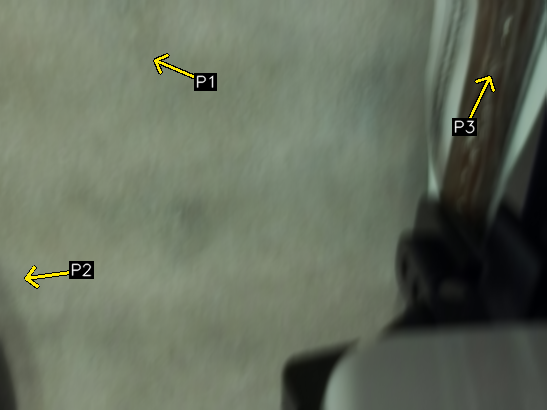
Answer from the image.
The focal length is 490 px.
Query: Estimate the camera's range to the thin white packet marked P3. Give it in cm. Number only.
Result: 13.9
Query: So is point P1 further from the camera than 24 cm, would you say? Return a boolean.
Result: false
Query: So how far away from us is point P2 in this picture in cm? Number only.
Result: 17.5
